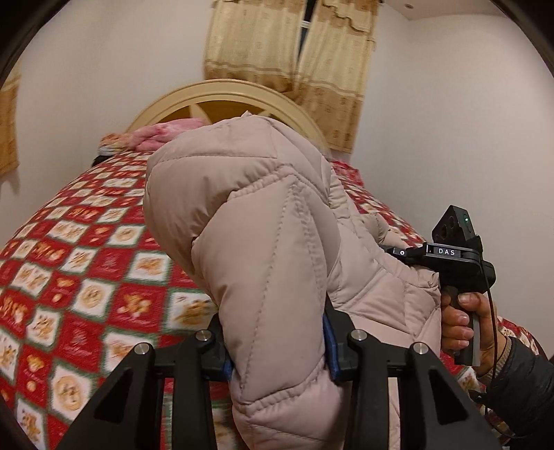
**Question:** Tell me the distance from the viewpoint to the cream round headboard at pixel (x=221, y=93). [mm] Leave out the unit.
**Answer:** 1279

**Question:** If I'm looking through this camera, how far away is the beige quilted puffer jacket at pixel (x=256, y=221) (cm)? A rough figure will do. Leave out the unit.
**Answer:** 10

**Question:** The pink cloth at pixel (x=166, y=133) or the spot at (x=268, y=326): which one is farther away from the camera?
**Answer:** pink cloth at pixel (x=166, y=133)

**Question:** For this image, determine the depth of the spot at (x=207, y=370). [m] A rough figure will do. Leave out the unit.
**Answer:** 0.07

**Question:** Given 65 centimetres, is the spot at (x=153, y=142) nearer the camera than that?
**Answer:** no

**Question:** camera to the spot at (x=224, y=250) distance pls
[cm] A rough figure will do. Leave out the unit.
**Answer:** 9

